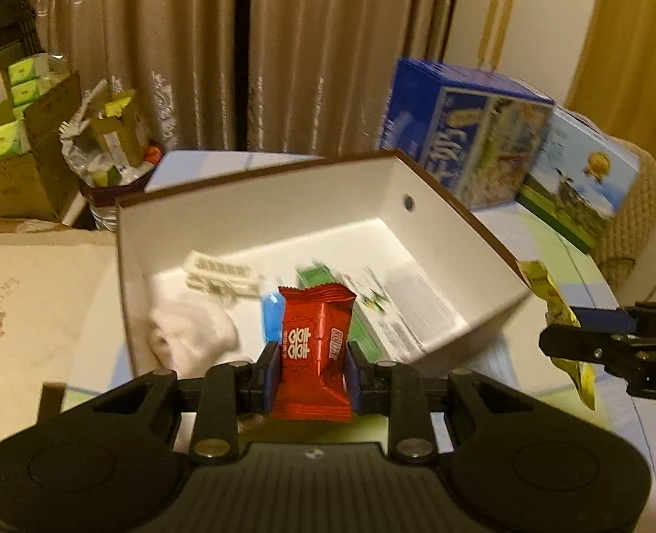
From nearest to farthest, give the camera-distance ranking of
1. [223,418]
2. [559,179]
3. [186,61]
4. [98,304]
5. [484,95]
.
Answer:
[223,418]
[98,304]
[484,95]
[559,179]
[186,61]

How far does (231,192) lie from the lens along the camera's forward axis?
1.148 feet

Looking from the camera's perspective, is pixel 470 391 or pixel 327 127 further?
pixel 327 127

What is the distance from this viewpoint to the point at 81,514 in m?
0.034

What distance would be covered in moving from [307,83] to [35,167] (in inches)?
42.15

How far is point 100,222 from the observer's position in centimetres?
90.9

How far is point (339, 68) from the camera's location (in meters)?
1.258

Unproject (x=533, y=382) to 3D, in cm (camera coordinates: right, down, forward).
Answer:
(24.5, 13.7, 34.4)

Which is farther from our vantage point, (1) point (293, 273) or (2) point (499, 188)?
(2) point (499, 188)

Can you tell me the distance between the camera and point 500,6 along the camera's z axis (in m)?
0.681

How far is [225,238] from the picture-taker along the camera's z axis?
1.281ft

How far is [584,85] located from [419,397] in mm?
750

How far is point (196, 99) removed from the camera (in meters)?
1.262

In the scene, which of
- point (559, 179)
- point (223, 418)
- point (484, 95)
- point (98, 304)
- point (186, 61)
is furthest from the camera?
point (186, 61)

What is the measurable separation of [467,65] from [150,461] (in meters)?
1.260

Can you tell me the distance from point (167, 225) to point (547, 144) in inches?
24.19

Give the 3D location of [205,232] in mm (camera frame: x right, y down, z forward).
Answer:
(-136, -38, 370)

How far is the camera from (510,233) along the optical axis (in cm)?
53.2

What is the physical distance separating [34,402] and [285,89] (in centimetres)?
138.7

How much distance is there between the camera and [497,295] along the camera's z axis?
33.6cm

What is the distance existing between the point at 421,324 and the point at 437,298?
0.049m

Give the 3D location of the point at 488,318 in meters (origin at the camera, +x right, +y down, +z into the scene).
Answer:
(0.126, 0.041, 0.250)
